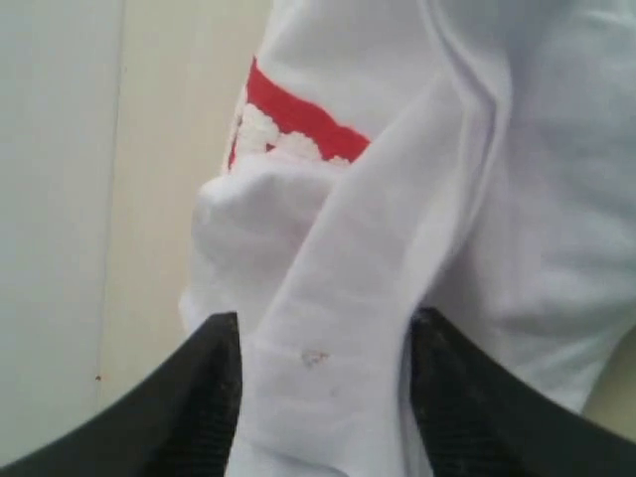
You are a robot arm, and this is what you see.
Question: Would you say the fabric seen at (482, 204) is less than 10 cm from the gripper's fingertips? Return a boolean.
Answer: True

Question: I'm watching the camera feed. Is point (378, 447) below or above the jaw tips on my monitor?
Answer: Below

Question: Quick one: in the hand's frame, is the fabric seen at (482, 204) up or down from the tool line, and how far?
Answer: 3.0 cm up

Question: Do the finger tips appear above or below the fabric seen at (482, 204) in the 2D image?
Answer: Below

